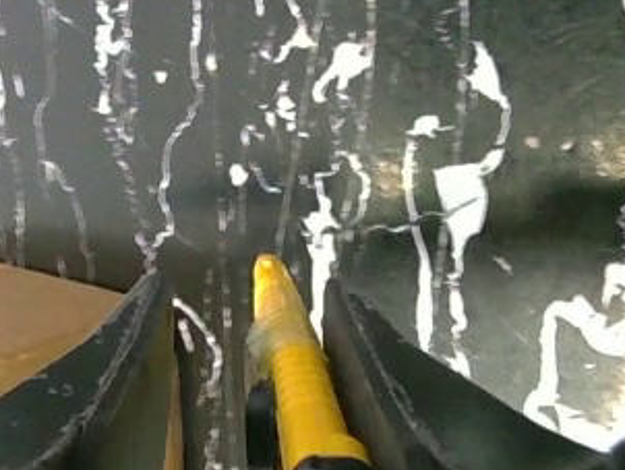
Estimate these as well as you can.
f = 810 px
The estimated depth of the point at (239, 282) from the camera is 25.9 centimetres.
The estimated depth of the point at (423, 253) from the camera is 20.8 centimetres.
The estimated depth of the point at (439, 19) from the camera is 19.4 centimetres.
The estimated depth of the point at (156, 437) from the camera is 12.7 centimetres.
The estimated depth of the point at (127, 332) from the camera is 11.1 centimetres.
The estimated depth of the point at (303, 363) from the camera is 12.6 centimetres.
